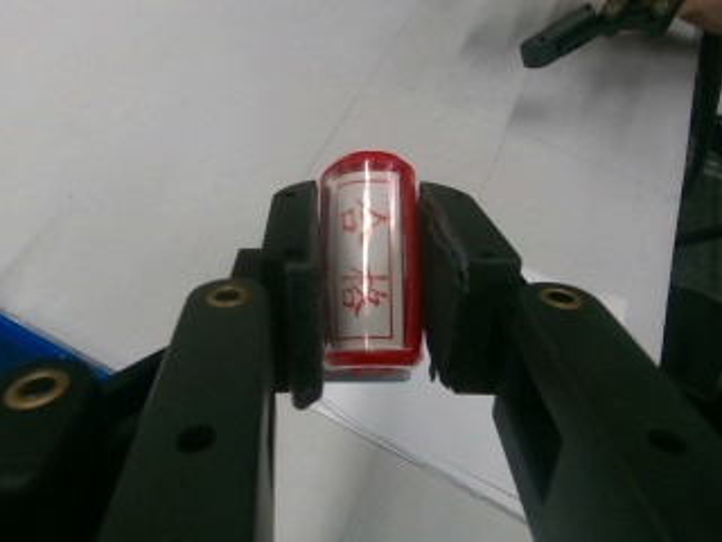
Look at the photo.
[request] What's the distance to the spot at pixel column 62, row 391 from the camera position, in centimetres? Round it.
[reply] Around 6 cm.
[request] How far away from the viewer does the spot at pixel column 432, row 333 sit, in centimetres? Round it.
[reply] The camera is 10 cm from the spot at pixel column 432, row 333.
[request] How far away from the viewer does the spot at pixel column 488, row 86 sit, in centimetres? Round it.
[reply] The depth is 32 cm.
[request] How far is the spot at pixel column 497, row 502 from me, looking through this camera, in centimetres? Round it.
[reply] 20 cm.
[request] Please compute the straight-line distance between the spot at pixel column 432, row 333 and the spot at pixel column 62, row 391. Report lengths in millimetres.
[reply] The distance is about 65 mm.
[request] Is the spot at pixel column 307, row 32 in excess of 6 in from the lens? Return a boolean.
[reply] true
